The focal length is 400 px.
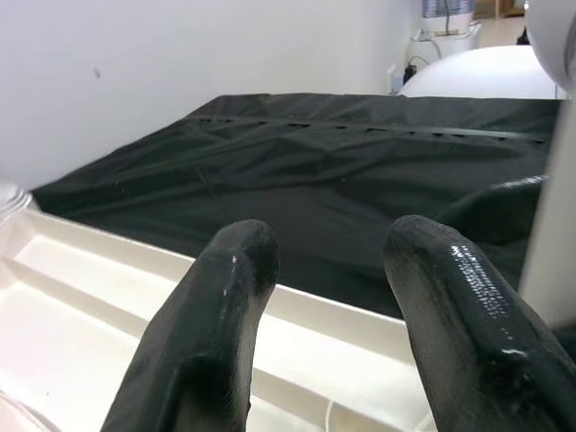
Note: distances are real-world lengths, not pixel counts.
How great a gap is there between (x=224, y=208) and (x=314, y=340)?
207 mm

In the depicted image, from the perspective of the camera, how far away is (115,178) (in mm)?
479

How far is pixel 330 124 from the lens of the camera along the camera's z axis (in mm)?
526

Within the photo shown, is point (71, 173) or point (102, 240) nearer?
point (102, 240)

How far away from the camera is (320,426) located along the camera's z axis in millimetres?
186

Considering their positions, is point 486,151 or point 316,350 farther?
point 486,151

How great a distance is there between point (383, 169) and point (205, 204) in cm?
19.0

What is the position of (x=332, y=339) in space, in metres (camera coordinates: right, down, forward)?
(0.025, 0.070, 0.223)

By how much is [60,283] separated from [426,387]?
31.9 centimetres

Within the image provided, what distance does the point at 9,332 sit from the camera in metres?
0.299

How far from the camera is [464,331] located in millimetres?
60

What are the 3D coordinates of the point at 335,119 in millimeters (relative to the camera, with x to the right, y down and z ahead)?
(65, -134, 536)

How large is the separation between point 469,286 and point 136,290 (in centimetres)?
29.0

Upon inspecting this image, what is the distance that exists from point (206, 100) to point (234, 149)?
7.95 inches

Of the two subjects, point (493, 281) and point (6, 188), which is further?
point (6, 188)

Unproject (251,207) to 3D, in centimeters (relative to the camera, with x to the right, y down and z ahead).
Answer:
(-3.6, -0.8, 39.1)

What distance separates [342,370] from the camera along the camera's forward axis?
204 mm

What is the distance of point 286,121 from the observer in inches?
22.01

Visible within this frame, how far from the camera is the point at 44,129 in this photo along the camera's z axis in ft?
1.514

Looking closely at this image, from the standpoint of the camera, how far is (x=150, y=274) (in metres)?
0.323

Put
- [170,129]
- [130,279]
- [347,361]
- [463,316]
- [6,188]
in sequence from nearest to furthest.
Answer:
[463,316] < [347,361] < [130,279] < [6,188] < [170,129]

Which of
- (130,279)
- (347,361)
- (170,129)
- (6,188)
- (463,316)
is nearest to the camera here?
(463,316)

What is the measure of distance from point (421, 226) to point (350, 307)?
0.138 metres
